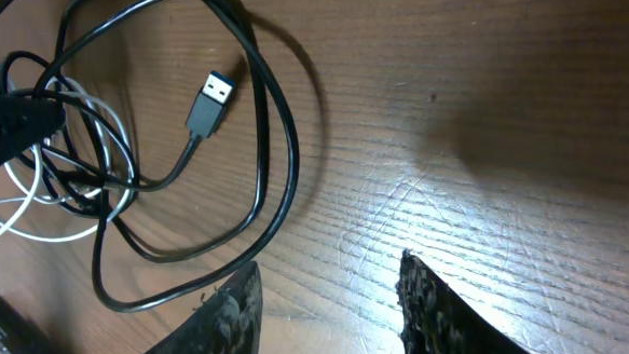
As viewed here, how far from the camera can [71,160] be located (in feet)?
0.802

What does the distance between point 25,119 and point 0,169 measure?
0.955 feet

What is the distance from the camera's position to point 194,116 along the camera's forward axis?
0.583 ft

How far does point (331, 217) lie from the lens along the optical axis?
0.158m

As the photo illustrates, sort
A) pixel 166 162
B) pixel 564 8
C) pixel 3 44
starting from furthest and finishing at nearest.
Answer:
pixel 3 44 > pixel 166 162 > pixel 564 8

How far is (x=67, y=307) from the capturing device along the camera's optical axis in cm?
36.2

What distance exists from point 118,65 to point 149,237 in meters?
0.118

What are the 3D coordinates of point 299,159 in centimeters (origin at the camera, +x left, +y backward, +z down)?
(0.7, -16.2, -0.8)

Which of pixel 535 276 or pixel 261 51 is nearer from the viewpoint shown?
pixel 535 276

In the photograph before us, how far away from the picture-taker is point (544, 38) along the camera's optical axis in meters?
0.103

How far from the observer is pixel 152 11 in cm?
20.0

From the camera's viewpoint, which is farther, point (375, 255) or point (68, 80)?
point (68, 80)

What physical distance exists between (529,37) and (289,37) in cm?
9.3

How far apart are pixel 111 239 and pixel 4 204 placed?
0.237 metres

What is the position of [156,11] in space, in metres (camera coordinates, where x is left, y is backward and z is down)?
(0.090, -0.198, -0.095)

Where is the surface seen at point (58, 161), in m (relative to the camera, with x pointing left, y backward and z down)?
(0.219, -0.302, -0.013)

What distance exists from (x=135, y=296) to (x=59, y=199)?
0.305 feet

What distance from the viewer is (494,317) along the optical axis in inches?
4.99

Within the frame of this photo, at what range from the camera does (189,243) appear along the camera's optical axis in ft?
0.730

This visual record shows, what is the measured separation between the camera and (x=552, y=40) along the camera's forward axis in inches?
4.00

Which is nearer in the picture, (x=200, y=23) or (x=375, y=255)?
(x=375, y=255)

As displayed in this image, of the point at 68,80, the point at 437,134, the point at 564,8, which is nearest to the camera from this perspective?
the point at 564,8

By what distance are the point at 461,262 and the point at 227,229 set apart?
0.412ft
